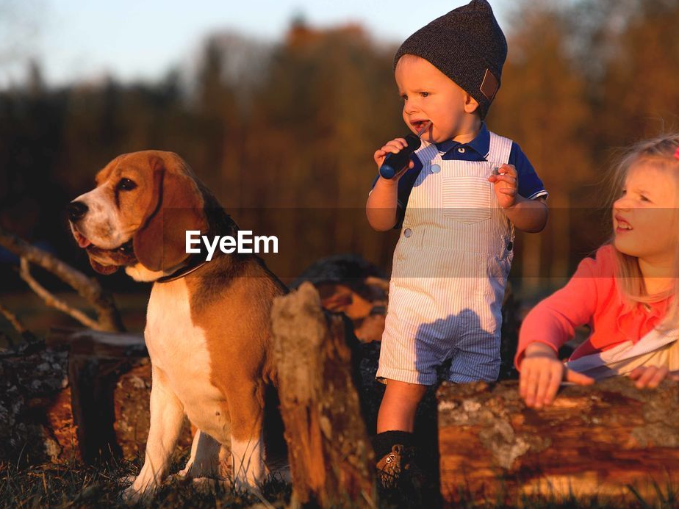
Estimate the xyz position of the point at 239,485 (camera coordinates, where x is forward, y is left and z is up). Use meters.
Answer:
(3.69, 0.43, -0.99)

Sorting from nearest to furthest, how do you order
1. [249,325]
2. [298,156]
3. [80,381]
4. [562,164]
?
[249,325]
[80,381]
[562,164]
[298,156]

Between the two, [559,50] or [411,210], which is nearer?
[411,210]

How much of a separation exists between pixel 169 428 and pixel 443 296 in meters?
1.46

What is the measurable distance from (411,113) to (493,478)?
181cm

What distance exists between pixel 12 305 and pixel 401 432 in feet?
59.3

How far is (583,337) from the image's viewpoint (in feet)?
22.0

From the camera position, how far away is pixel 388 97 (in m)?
31.9

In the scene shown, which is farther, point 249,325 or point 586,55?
point 586,55

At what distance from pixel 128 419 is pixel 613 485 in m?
2.71

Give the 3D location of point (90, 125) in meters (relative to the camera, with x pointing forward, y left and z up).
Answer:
(33.93, 9.94, 5.12)

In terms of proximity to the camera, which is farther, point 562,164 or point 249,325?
point 562,164

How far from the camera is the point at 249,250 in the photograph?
429 cm

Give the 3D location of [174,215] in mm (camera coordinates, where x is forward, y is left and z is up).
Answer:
(4032, 777, 183)

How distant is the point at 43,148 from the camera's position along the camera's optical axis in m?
31.3

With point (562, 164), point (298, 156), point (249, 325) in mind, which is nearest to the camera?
point (249, 325)

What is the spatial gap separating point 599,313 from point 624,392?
79 cm

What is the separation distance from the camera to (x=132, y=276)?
424 cm

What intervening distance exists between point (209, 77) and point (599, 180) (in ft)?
117

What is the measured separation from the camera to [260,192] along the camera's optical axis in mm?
30383

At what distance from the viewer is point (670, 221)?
3.53 m

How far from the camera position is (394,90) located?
3106cm

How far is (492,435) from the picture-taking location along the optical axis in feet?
10.1
